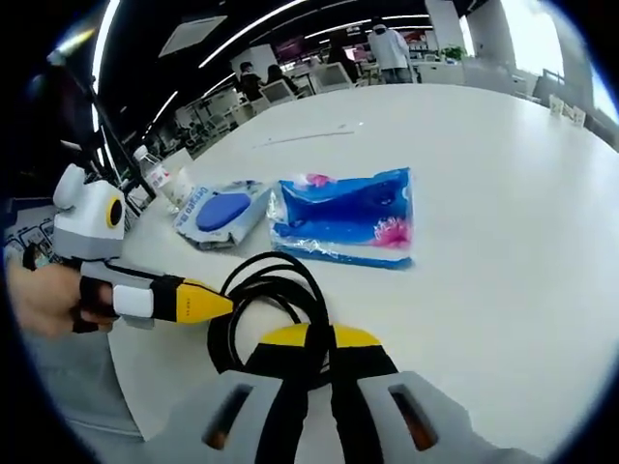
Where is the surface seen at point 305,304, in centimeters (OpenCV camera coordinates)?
(-1.0, 5.2, 14.6)

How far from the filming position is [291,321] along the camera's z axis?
0.144 m

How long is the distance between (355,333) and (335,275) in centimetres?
6.8

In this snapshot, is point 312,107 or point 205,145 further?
point 205,145

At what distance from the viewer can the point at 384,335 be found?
0.114m

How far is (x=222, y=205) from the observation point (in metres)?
0.279

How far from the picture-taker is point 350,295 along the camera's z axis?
142 mm

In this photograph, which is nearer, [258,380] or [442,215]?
[258,380]

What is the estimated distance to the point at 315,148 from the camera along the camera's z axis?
1.100 ft

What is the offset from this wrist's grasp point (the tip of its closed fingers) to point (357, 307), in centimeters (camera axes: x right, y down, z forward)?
(1.6, -0.4, 0.6)

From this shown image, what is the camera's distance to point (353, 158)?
0.272 m

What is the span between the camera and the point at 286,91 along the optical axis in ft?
7.635

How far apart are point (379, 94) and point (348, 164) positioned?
1.597 feet

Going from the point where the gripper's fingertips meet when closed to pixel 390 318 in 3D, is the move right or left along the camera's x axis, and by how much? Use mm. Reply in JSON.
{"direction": "right", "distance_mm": 36}

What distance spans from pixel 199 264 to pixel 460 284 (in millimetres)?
271

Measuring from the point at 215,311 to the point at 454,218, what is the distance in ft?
0.695

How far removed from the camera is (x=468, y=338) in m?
0.090

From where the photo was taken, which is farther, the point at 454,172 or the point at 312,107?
the point at 312,107

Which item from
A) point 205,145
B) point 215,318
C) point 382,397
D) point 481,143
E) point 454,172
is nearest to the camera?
point 382,397

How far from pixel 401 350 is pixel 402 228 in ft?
0.310

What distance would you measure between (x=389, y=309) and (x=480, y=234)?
0.340 ft

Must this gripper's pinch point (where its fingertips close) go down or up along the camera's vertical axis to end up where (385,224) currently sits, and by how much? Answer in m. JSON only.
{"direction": "up", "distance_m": 0.064}

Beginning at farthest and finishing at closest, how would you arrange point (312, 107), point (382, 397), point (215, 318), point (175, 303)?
point (312, 107) > point (215, 318) > point (175, 303) > point (382, 397)

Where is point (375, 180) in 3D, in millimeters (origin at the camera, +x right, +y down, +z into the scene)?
(46, -43, 155)

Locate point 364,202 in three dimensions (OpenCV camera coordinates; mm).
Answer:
(39, -27, 169)

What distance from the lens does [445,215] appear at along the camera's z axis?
0.159m

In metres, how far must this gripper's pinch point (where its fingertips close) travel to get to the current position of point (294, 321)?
0.033
